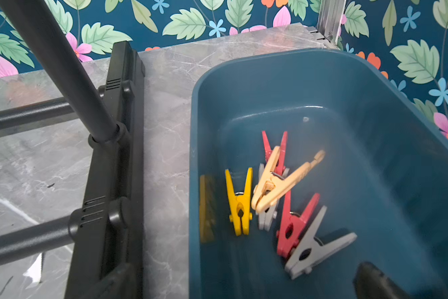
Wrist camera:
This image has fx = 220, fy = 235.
> How far across, left or right, is the clothespins @ (272, 200) from the jaws? Use centimetres.
Roughly 2.8cm right for the clothespins @ (272, 200).
> you're the gripper. is the blue bin @ (428, 178) less than 20cm from your fingertips? Yes or no?
Yes
> If we only count the gripper's forward direction, how far is the clothespins @ (272, 200) from the fingertips? Use centimetres.
Something like 9.1cm.
